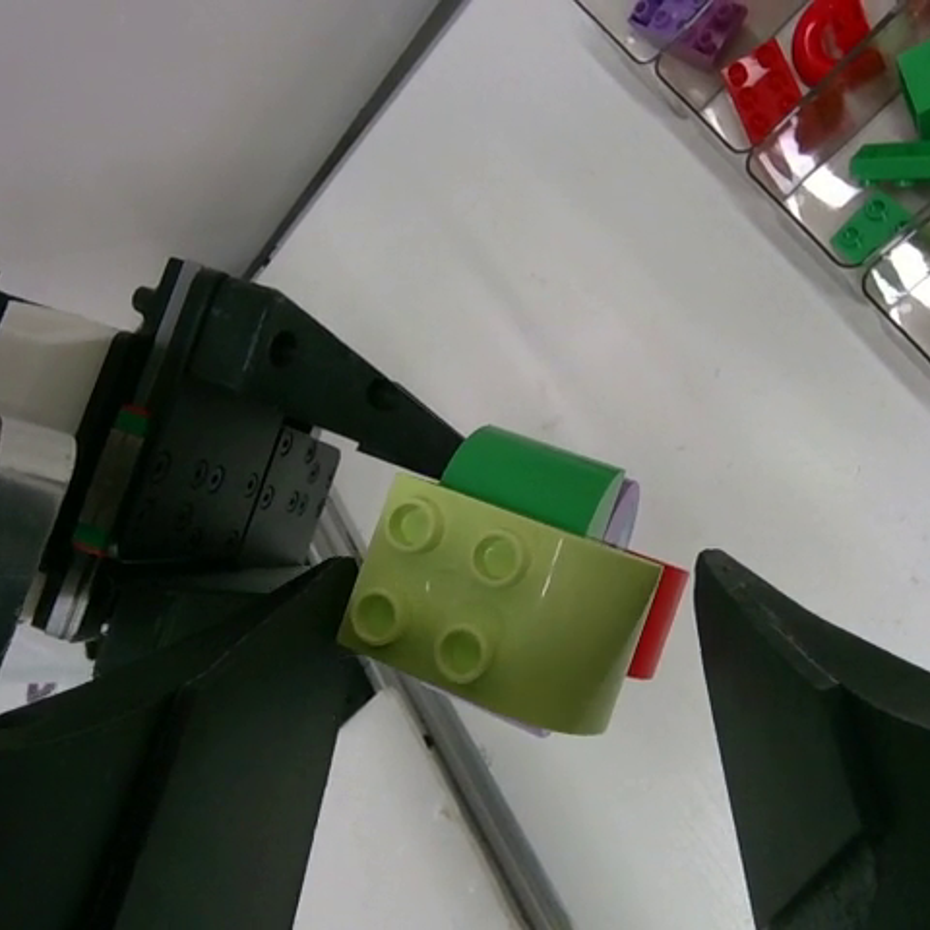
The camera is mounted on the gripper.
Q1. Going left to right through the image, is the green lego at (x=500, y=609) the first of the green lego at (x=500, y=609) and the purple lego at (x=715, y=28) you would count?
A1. yes

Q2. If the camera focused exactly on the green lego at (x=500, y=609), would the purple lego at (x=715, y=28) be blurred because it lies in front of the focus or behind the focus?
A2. behind the focus

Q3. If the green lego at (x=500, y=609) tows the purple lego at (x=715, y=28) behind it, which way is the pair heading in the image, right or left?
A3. left

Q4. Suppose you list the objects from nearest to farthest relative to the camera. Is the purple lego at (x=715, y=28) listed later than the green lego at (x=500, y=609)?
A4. yes

